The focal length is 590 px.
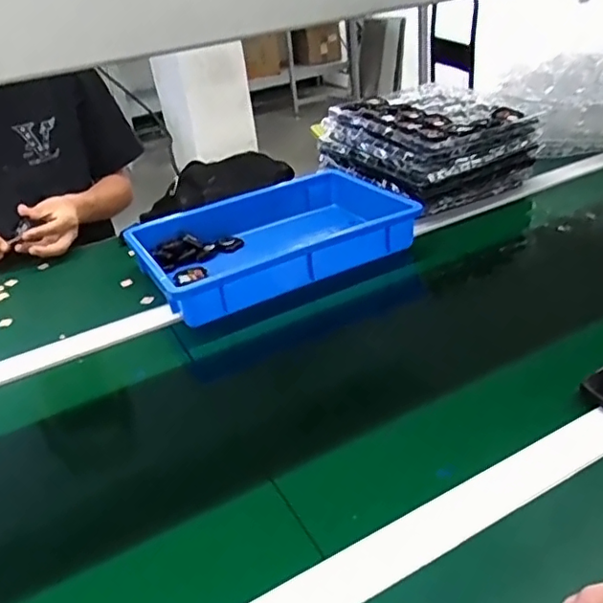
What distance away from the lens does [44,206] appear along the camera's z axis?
3.170ft

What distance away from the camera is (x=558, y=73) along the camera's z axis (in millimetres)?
1124

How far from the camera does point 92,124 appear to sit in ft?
3.83

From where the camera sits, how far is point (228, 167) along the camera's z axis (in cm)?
96.3

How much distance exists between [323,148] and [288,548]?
0.79 meters

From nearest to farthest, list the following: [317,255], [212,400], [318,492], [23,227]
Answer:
[318,492]
[317,255]
[23,227]
[212,400]

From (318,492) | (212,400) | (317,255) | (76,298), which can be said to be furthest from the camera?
(212,400)

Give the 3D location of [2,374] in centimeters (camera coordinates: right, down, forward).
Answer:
(-35.9, 8.8, 71.3)

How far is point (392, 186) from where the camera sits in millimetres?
932

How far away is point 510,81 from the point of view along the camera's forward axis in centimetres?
107.3

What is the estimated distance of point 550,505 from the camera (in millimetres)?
463

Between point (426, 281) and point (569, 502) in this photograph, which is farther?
point (426, 281)

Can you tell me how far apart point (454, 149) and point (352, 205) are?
18.7 cm

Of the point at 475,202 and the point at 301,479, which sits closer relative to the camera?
the point at 301,479

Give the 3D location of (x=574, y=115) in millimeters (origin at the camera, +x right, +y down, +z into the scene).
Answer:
(457, -311, 993)

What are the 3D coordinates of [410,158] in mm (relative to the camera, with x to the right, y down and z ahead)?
(163, -214, 889)

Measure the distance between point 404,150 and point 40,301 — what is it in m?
0.59

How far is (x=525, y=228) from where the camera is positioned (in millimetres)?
1056

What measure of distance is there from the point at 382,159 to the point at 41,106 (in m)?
0.63

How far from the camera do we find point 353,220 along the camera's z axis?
97.4 cm

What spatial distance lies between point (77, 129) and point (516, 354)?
116.2cm

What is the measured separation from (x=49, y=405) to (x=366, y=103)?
2.402ft

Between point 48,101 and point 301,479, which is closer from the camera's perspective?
point 301,479
